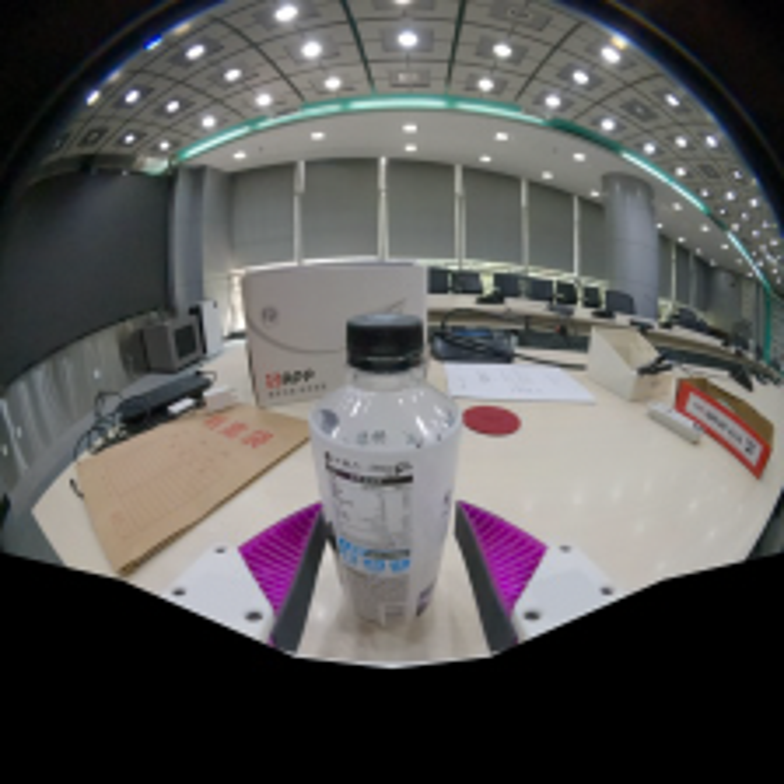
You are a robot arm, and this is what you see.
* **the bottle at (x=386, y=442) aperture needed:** 0.056 m
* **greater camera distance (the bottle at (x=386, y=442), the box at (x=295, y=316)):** the box
